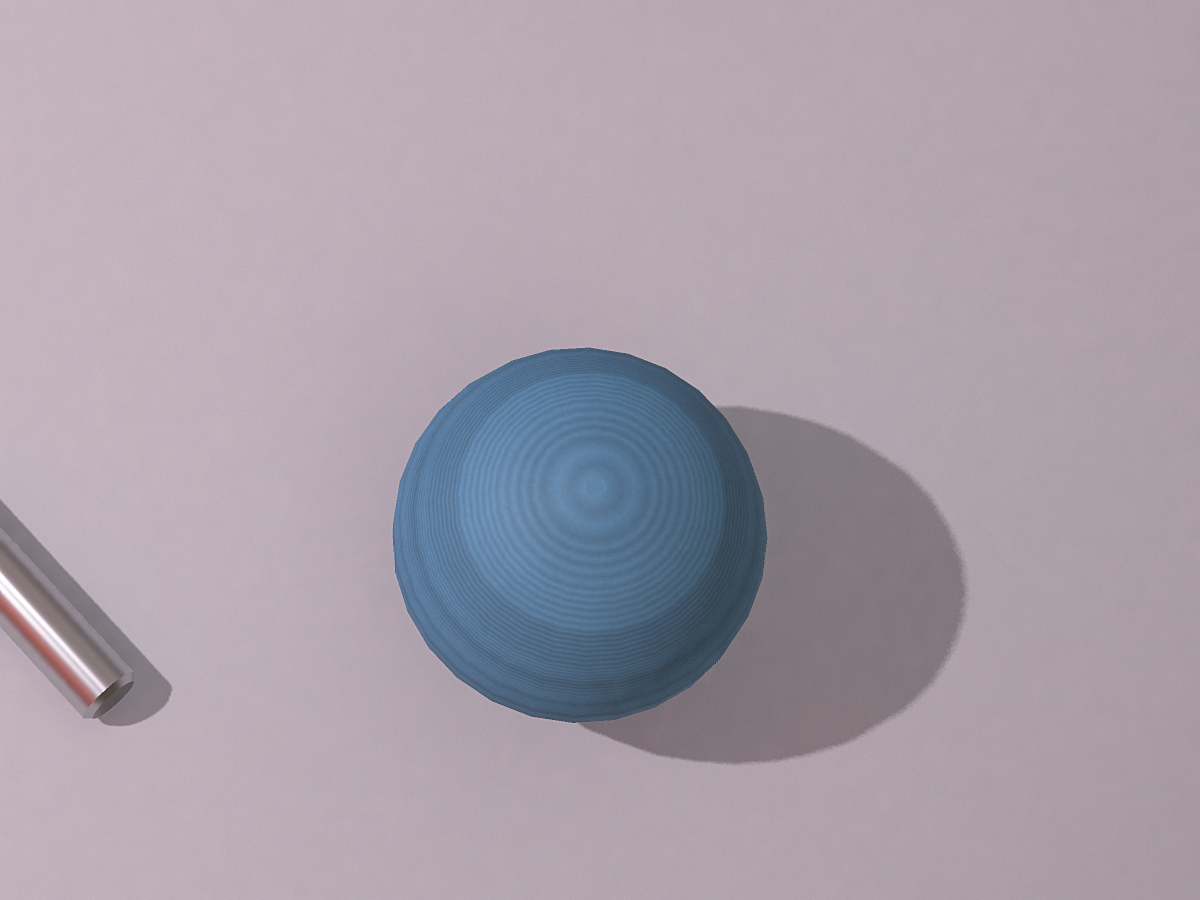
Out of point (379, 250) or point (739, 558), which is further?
point (379, 250)

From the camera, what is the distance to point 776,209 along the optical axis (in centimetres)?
51.1

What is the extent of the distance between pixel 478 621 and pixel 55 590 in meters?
0.075

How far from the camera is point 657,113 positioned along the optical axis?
514 millimetres

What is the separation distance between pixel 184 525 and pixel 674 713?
0.275 feet

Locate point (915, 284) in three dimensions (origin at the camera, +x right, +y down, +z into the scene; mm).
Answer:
(53, -28, 510)

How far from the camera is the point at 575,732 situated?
0.484 meters

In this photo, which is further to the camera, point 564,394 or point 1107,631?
point 1107,631

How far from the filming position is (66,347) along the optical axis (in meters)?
0.493

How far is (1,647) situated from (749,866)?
0.402 feet

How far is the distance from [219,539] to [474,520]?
0.211 feet

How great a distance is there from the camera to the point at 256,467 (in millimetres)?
491

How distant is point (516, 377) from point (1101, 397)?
111 mm

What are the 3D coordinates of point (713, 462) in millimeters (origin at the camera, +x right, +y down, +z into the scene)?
(17, 2, 446)

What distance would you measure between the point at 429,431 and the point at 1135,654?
0.409ft

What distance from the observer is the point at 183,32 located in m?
0.510

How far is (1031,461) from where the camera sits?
503 mm

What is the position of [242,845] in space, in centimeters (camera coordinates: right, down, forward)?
(-5.6, 6.1, 47.5)

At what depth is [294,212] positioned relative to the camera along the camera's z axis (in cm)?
50.3

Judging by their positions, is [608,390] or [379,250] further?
[379,250]

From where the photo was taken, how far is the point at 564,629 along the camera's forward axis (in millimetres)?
438
